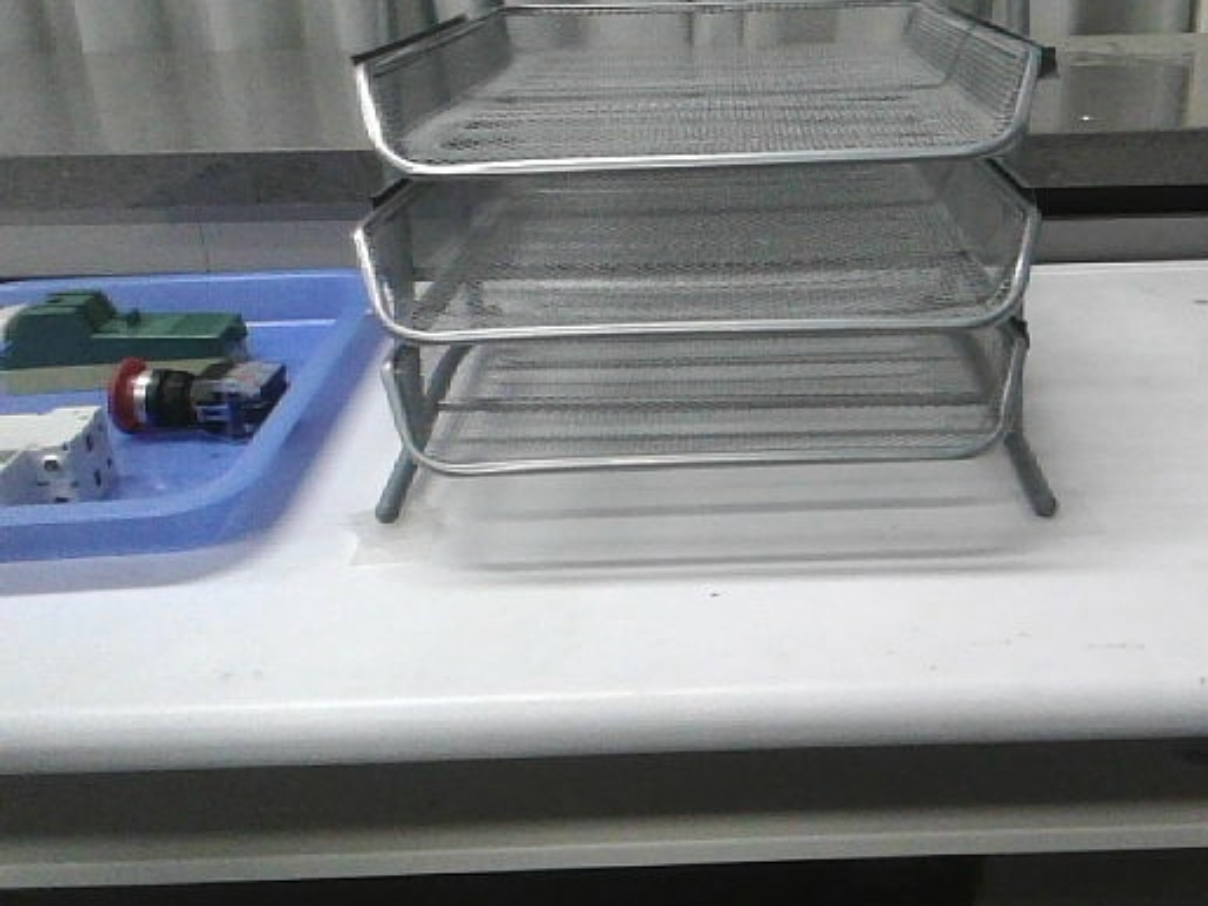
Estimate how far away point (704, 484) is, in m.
0.533
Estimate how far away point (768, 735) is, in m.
0.390
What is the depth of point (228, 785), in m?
0.592
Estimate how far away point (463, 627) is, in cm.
43.0
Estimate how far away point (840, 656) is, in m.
0.410
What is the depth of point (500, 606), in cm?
44.2
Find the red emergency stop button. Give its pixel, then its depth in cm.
(221, 397), 57.0 cm
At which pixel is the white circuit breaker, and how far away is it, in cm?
(64, 456), 49.4 cm
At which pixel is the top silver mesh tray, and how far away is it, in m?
(676, 59), 0.715 m
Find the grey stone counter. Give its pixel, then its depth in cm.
(1164, 111), 140.6 cm
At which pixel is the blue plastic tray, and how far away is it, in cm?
(179, 494), 53.6 cm
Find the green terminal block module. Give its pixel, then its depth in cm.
(73, 343), 62.5 cm
